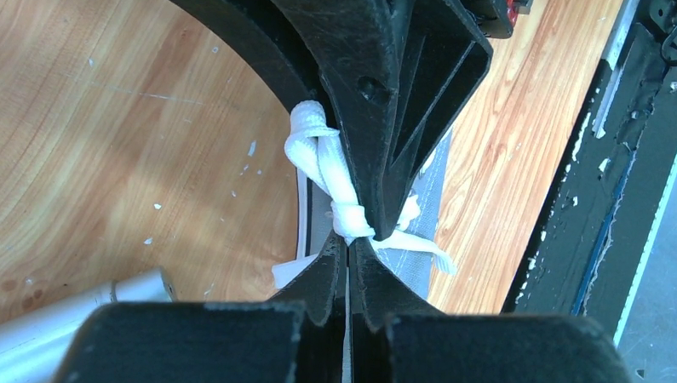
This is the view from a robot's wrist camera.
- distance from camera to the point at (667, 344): 336 mm
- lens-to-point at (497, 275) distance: 265 mm
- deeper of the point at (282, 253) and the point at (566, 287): the point at (566, 287)
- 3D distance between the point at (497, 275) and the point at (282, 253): 161 mm
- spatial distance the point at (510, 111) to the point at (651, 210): 183 mm
